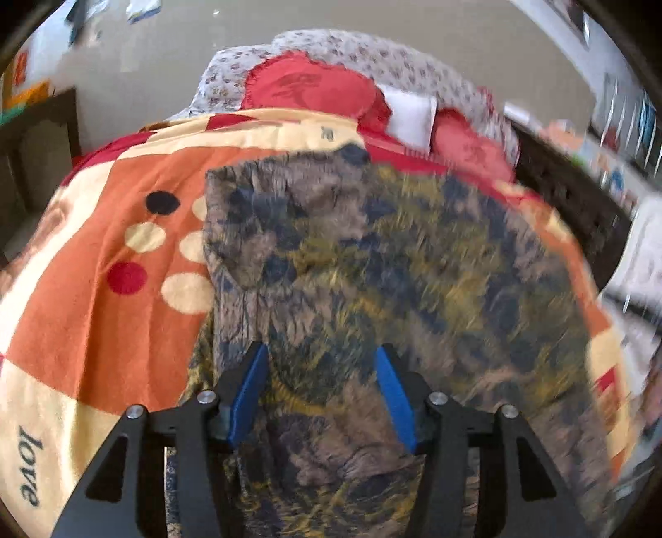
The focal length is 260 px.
the surface at 115,291 camera range ... 13.2 cm
the surface at 473,124 camera range ... 75.7 cm
the surface at 486,352 camera range ... 15.8 cm
the surface at 175,427 camera range ... 6.3 cm
the surface at 338,469 camera range ... 10.4 cm
the surface at 413,143 camera range ... 65.8 cm
